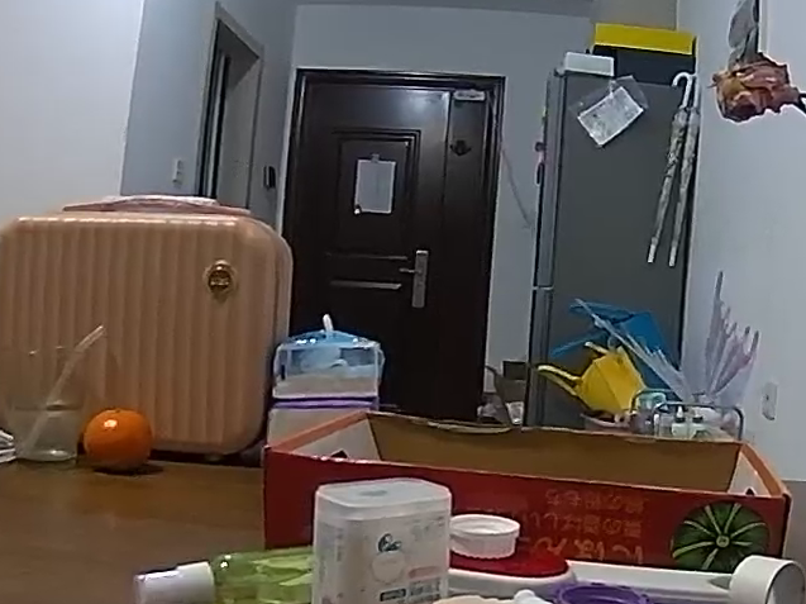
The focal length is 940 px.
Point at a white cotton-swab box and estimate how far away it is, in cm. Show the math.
Location: (380, 572)
Edge pixels: (313, 571), (448, 578)
Span in the image = √((448 - 313)² + (578 - 571)²) = 135 px
Actual span ≈ 6.4 cm
Distance from the camera = focal length · actual span / span in the image = 940 · 6.4 / 135 = 44.6 cm
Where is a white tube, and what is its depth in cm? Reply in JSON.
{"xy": [709, 581], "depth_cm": 53.0}
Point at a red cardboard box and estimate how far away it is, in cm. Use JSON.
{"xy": [607, 503], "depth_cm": 55.0}
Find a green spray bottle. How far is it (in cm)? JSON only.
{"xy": [234, 581], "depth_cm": 46.7}
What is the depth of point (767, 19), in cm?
237.0
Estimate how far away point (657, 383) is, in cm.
286.9
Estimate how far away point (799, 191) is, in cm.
208.8
